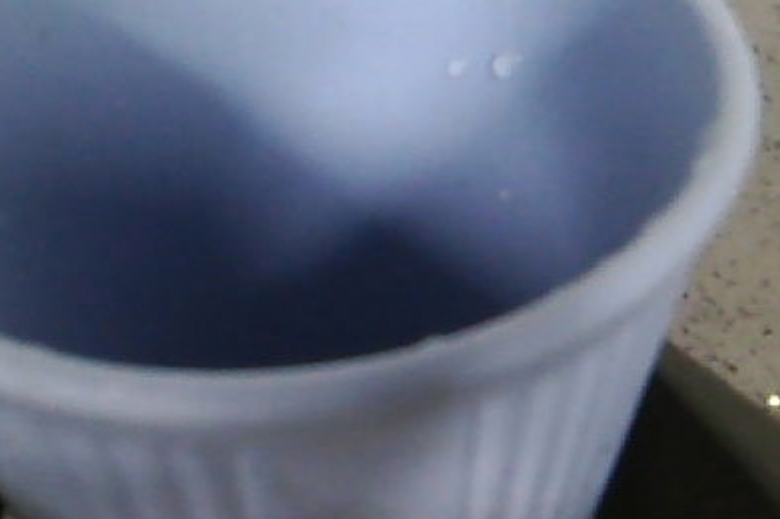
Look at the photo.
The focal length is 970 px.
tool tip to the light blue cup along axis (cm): 2.1
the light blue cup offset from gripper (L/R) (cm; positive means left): 0.5
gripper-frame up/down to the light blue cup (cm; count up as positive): 1.7
